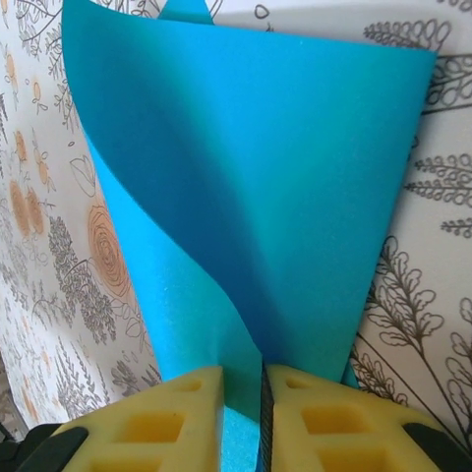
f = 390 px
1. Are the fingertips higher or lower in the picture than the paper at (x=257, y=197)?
The fingertips are lower in the picture.
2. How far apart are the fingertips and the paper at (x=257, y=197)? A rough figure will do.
It measures 5 centimeters.
